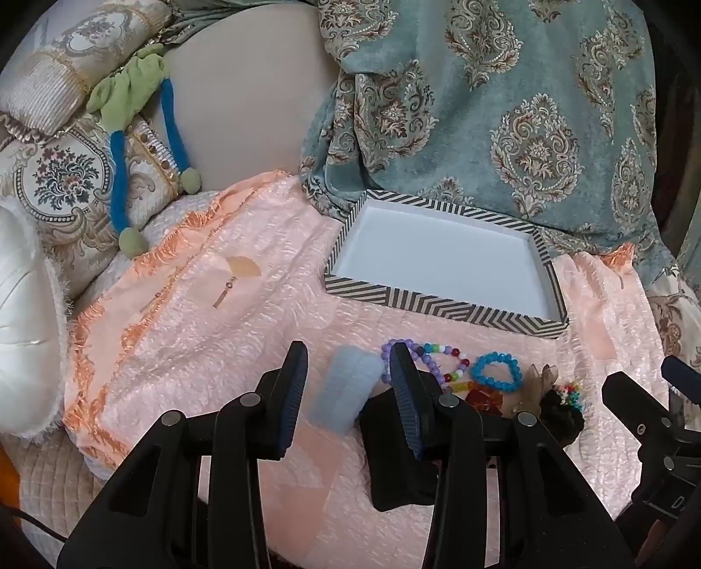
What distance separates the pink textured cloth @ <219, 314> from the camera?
319 mm
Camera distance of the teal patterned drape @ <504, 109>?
366 mm
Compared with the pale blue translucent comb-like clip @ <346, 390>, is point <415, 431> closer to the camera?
Yes
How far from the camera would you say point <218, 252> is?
399 mm
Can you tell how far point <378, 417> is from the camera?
198 mm
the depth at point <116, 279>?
378 mm
